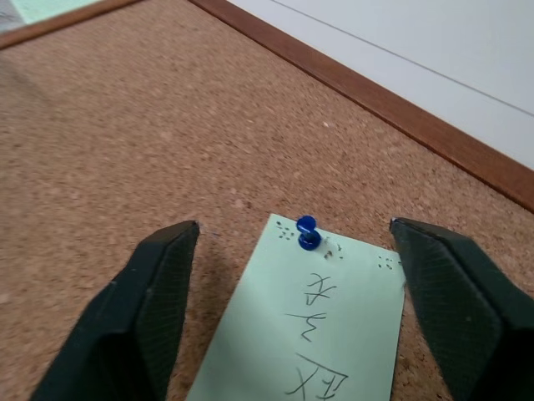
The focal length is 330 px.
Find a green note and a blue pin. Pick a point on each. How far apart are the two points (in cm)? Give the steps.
Green note: at (313, 335), depth ≈ 9.7 cm
Blue pin: at (308, 233), depth ≈ 11.2 cm
Offset in the image plane ≈ 2.9 cm
Depth offset = 11.2 − 9.7 = 1.5 cm
Straight-line distance = √(offset in the image plane² + depth offset²) = √(2.9² + 1.5²) = 3.3 cm
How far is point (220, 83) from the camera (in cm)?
17.4
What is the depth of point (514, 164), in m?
0.131
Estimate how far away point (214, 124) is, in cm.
15.5
